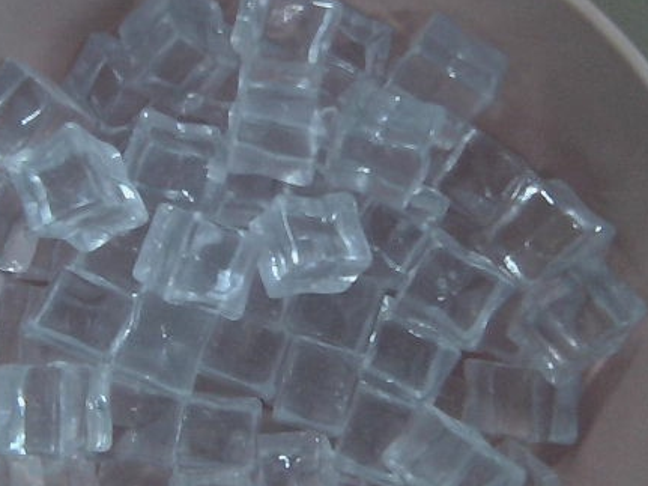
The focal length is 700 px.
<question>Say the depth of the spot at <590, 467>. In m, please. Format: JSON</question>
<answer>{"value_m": 0.187}</answer>
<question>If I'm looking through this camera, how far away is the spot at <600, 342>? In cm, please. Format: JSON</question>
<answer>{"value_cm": 18.2}</answer>
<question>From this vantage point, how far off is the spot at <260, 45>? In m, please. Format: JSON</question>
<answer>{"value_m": 0.170}</answer>
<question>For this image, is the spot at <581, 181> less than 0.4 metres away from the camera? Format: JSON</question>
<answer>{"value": true}</answer>
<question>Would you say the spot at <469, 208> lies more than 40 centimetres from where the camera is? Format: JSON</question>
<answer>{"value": false}</answer>
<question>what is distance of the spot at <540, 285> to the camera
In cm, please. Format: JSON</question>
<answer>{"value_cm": 18.4}</answer>
